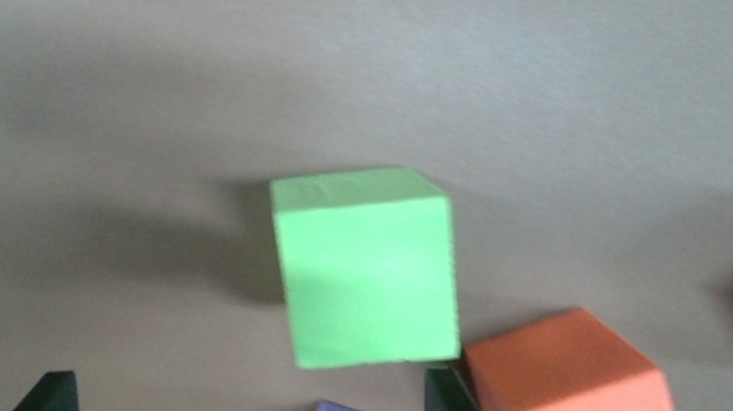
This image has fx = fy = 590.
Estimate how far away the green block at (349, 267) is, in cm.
20.4
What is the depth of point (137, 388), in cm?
27.0
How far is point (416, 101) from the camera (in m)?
0.253
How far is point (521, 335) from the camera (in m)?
0.267
